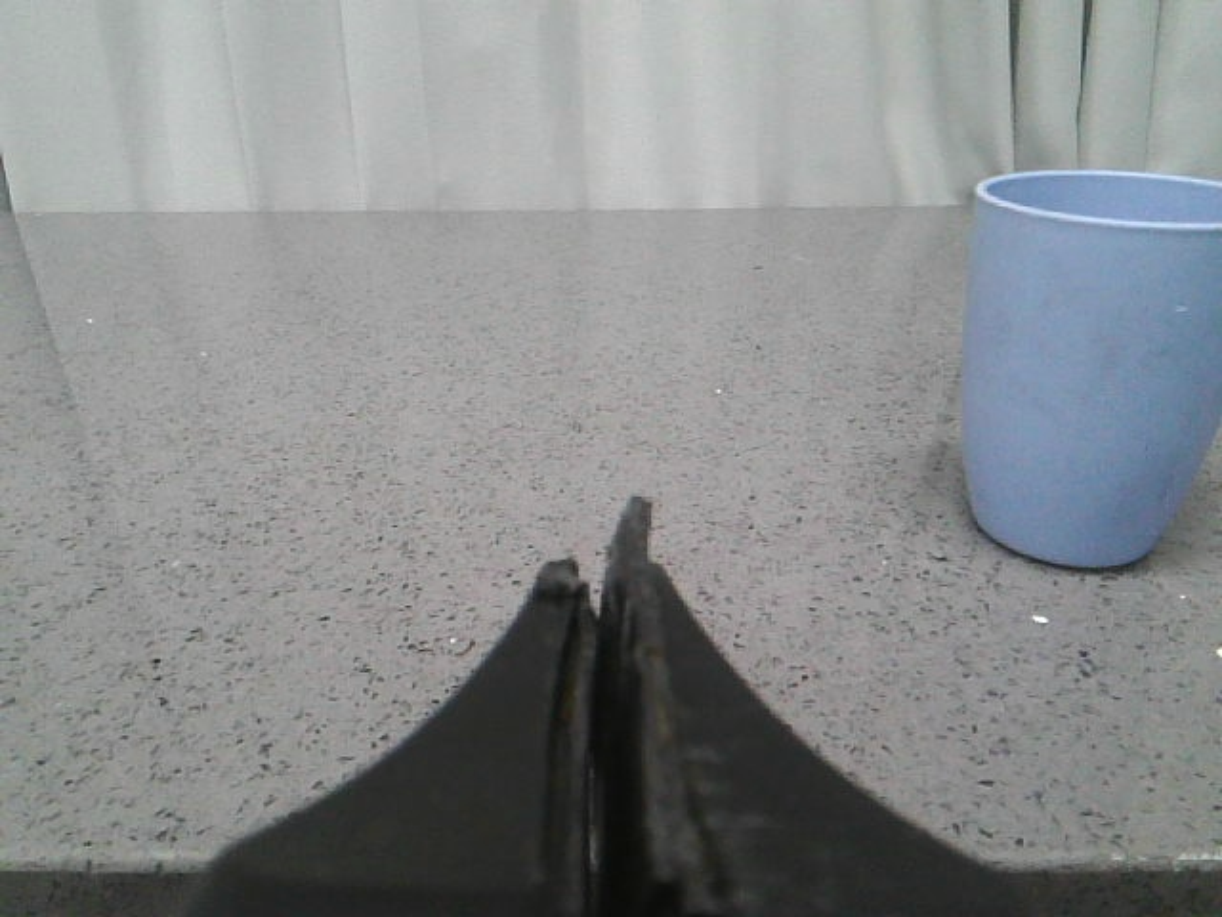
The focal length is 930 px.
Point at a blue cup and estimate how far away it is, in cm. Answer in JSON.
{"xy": [1093, 325], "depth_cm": 24.1}
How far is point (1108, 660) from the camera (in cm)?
24.2
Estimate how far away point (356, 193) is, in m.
0.763
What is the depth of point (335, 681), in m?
0.239
